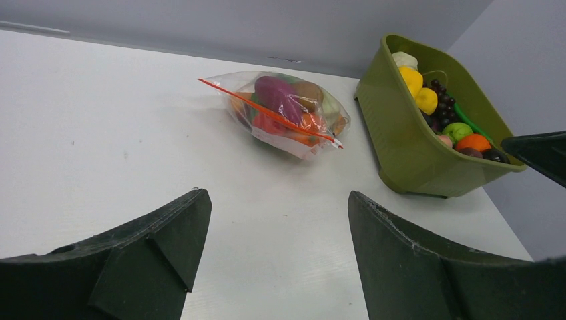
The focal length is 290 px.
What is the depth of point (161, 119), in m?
0.51
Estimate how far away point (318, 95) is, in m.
0.48
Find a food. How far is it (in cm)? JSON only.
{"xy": [474, 141], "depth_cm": 63.0}
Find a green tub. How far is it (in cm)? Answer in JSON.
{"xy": [425, 168], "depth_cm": 54.1}
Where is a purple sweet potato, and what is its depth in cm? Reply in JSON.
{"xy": [275, 93], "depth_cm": 45.4}
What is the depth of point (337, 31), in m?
0.74
